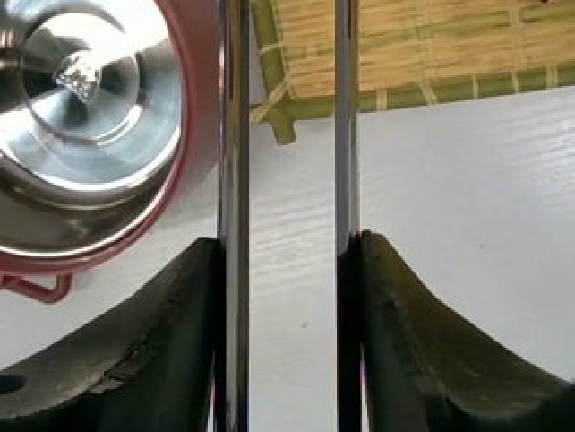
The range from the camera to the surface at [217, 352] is 12.9 centimetres.
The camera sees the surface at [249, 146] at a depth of 32.1 centimetres.
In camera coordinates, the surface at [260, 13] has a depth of 28.5 centimetres.
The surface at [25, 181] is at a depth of 31.6 centimetres.
